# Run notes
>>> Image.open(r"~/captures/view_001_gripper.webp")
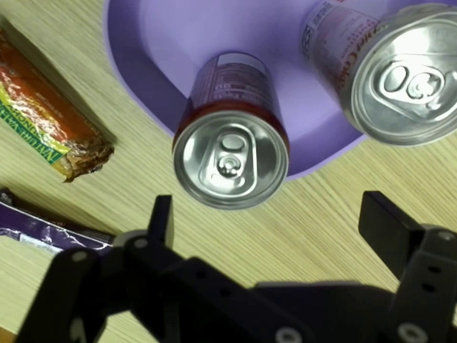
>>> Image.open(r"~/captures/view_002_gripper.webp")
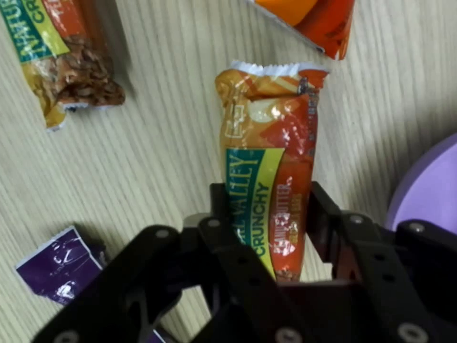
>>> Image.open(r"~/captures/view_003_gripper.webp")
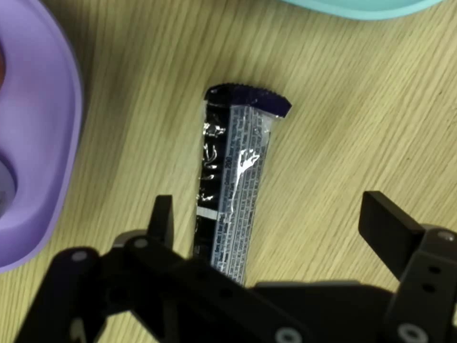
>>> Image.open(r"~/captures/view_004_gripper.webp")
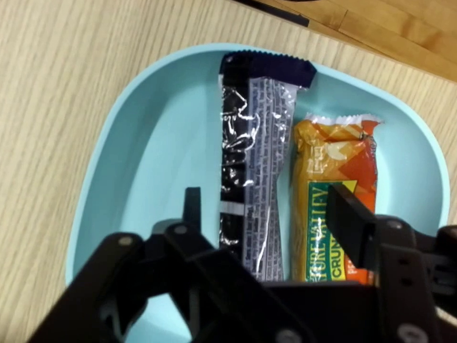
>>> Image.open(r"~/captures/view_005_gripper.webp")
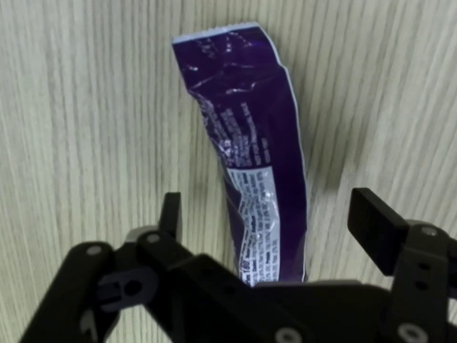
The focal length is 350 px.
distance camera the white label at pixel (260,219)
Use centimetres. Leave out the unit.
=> 15.8
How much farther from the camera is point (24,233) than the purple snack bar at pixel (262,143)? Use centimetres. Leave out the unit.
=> 3.7
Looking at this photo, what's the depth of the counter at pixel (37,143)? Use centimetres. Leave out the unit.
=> 16.3
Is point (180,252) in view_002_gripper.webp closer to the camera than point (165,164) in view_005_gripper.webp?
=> Yes
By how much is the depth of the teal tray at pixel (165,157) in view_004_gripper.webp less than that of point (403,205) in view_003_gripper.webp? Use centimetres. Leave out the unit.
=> 4.1
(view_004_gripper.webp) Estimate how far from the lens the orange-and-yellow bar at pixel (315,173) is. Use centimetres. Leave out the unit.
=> 18.4
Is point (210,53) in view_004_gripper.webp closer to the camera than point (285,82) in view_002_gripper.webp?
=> No
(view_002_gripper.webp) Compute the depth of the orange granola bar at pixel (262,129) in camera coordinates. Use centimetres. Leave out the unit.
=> 14.7
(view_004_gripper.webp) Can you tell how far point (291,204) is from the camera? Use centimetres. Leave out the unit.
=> 20.6
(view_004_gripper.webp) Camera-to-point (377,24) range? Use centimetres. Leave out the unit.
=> 94.7
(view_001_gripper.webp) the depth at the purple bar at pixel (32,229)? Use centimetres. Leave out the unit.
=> 28.8
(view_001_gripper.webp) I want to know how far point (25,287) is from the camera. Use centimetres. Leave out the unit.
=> 36.3
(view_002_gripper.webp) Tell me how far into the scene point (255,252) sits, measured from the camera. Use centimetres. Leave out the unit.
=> 10.4
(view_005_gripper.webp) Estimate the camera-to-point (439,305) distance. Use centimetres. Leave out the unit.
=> 8.5
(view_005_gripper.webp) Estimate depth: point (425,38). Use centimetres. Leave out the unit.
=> 15.7
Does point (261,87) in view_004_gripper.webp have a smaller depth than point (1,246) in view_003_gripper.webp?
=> Yes
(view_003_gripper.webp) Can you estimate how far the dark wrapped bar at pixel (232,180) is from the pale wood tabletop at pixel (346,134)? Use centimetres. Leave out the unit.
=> 7.8
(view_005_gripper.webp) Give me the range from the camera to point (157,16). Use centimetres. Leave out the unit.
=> 14.6
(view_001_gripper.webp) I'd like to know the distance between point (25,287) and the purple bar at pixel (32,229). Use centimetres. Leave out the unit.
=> 11.9
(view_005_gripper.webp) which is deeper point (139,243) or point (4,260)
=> point (4,260)
